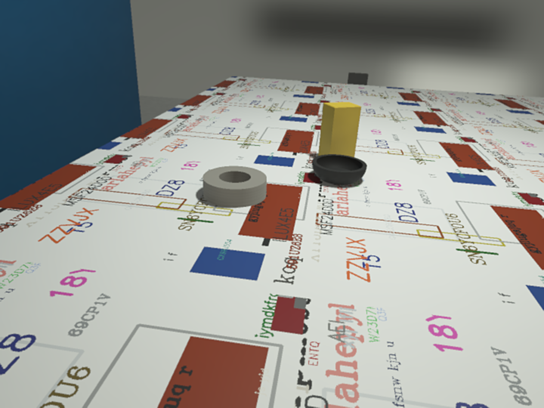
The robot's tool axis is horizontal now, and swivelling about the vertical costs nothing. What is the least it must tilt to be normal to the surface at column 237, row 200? 0 degrees
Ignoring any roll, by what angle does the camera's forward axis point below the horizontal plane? 25 degrees
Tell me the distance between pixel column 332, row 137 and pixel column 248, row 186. 16 centimetres
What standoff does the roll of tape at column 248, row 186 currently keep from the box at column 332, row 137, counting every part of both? 12 centimetres
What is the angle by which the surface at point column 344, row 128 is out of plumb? 0 degrees
